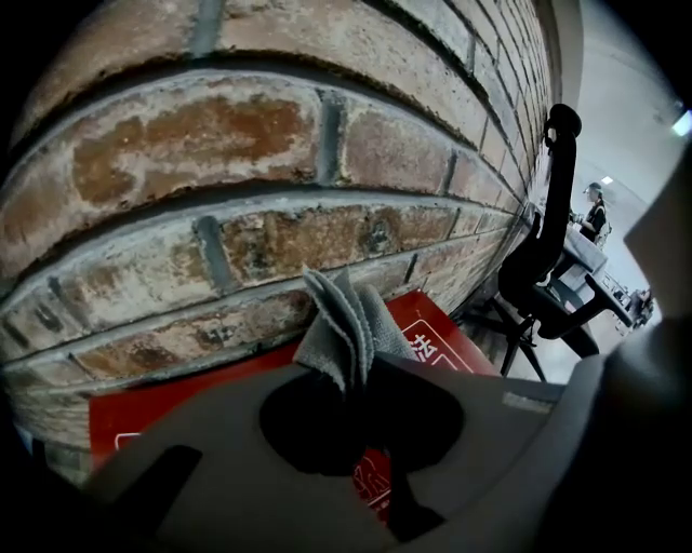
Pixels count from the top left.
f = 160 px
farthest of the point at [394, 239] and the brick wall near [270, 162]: The point at [394, 239]
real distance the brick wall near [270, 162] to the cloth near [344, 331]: 91 mm
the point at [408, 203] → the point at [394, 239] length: 33 mm
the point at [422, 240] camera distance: 169 mm
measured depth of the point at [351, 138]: 71 mm
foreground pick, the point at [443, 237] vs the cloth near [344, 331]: The cloth near [344, 331]
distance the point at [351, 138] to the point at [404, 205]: 69 mm
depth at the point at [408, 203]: 123 mm
